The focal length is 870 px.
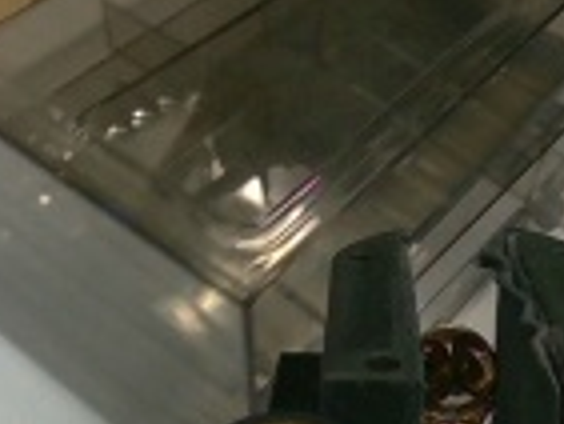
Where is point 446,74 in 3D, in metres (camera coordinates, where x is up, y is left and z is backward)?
(0.028, -0.034, -0.177)

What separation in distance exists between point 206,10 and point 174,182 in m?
0.153

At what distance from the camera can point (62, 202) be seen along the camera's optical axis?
165 mm

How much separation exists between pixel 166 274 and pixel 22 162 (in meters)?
0.036

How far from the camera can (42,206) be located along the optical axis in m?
0.173

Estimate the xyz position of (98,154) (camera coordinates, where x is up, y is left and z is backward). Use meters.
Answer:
(0.010, 0.032, -0.159)

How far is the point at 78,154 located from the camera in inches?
6.26

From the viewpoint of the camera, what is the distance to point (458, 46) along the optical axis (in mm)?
183

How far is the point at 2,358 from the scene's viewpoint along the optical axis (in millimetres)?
251

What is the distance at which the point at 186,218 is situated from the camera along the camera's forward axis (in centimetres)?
14.9

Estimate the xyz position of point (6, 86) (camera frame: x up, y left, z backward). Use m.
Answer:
(0.023, 0.051, -0.171)

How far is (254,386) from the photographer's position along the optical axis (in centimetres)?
15.8

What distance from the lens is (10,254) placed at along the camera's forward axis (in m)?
0.206

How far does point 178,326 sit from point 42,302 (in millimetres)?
61

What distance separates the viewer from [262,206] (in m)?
0.151
